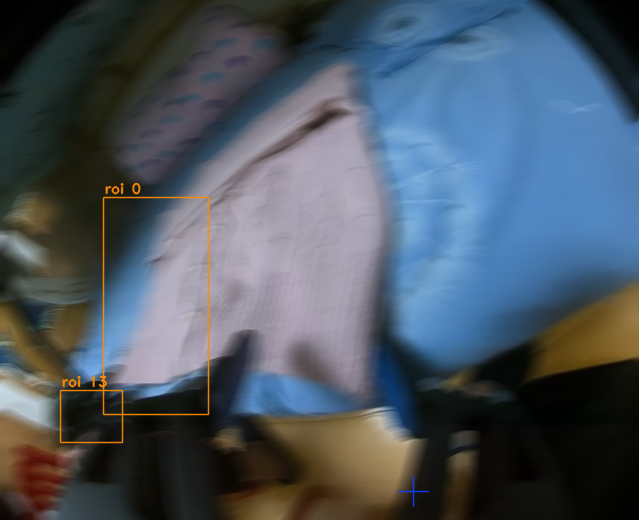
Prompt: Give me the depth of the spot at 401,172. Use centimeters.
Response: 16.1

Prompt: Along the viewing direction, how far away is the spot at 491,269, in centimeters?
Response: 9.7

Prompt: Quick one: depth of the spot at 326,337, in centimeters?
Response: 12.8

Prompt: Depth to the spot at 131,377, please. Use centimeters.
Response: 26.0

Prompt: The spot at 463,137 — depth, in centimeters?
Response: 13.5

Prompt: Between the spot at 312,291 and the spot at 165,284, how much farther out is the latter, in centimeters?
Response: 22.5

